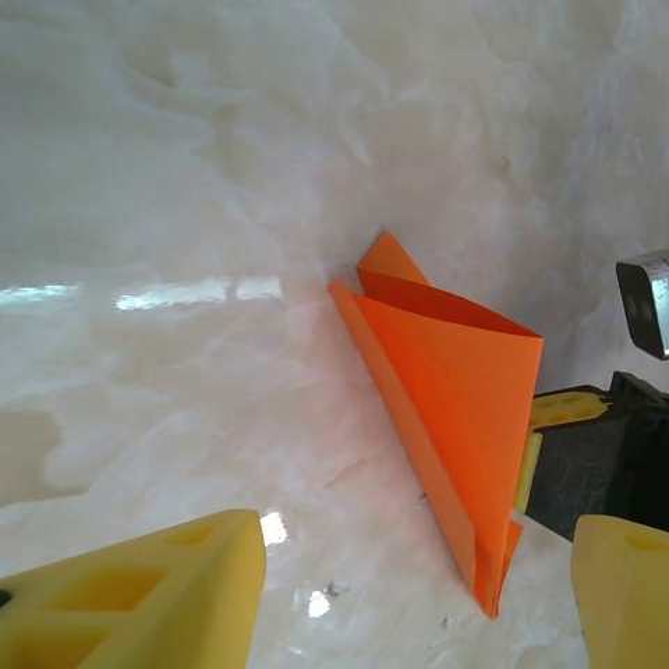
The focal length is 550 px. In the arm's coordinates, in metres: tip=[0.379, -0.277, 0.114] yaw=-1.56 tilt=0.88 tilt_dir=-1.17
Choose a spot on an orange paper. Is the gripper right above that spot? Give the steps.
Orange paper: at (453, 365)
Spot straight below the gripper: (169, 421)
Offset right in the image ~ 0.073 m
Offset up in the image ~ 0.012 m
Image right, in the arm's axes = (cos(yaw), sin(yaw)) = (cos(-1.56), sin(-1.56)) = (0.011, -1.000)
Image up, in the arm's axes = (-sin(yaw), cos(yaw)) = (1.000, 0.011)
Move = offset right * image right + offset up * image up = 0.073 * (0.011, -1.000) + 0.012 * (1.000, 0.011) = (0.013, -0.073) m
New position = tip + move = (0.379, -0.277) + (0.013, -0.073) = (0.392, -0.350) m
Distance to move = sqrt(0.013**2 + (-0.073)**2) = 0.074 m
Lined up (within 0.02 m)? 0.074 >= 0.02, so no
